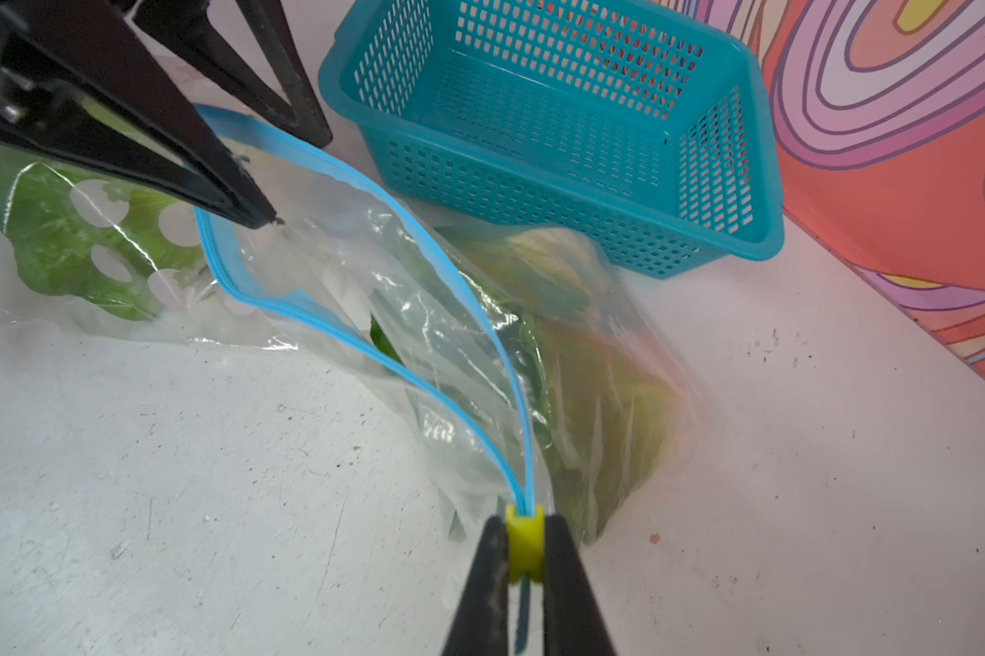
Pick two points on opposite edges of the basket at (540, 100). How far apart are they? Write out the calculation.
True size ~ 35.9 cm
Edges: (344, 20), (780, 204)
Size in the image = sqrt((780 - 344)**2 + (204 - 20)**2) = 473 px
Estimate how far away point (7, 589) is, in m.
0.23
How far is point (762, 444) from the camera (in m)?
0.38
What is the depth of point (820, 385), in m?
0.42
